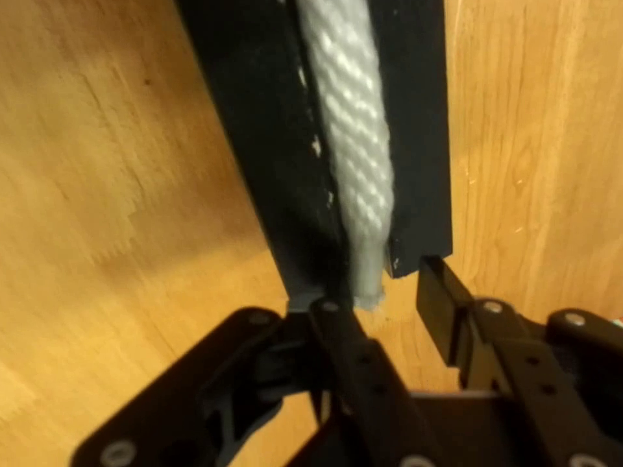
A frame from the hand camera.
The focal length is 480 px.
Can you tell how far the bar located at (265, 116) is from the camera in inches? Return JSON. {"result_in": 5.1}
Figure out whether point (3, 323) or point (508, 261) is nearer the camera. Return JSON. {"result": "point (3, 323)"}
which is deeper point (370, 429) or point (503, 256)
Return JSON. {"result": "point (503, 256)"}
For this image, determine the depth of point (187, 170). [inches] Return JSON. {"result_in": 7.5}
